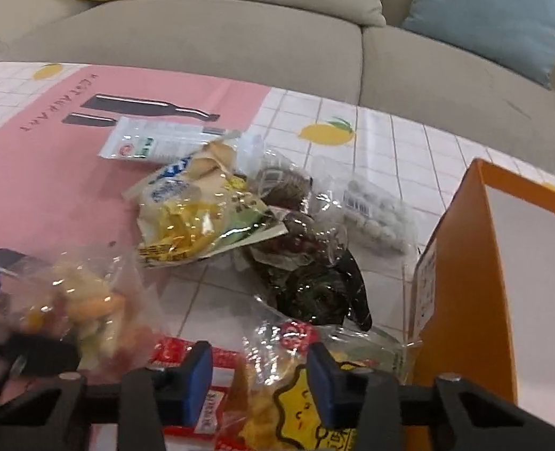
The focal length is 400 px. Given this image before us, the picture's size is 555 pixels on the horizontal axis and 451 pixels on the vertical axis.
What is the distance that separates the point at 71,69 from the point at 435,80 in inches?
24.19

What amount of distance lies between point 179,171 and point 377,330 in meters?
0.17

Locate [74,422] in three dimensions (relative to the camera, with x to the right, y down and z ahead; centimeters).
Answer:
(-4.1, 3.9, 6.6)

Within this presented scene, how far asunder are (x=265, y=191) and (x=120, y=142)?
13.9 cm

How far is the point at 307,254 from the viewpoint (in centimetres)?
26.5

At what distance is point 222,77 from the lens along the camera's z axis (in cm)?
54.5

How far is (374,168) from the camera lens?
0.41 m

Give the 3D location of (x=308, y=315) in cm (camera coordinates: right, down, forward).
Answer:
(1.9, 5.4, 23.4)

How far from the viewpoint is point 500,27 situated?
0.85 meters

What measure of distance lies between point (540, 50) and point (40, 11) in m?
1.28

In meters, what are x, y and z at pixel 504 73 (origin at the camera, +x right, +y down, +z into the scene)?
(0.542, -0.372, 0.800)

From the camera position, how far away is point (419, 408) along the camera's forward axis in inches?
3.26

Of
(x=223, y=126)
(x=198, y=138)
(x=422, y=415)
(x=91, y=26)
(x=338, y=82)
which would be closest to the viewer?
(x=422, y=415)

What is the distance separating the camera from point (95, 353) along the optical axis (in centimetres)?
16.3

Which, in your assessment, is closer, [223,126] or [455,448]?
[455,448]

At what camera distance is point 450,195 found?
0.40 m

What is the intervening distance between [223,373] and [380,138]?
352 millimetres

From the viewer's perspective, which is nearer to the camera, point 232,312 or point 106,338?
point 106,338

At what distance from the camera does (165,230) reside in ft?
0.82

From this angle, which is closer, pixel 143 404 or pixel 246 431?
pixel 143 404

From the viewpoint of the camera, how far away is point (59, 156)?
35.6 centimetres

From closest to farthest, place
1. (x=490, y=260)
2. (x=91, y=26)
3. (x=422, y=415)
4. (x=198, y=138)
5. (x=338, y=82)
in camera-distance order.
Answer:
(x=422, y=415) → (x=490, y=260) → (x=198, y=138) → (x=338, y=82) → (x=91, y=26)

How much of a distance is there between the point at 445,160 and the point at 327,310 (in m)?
0.31
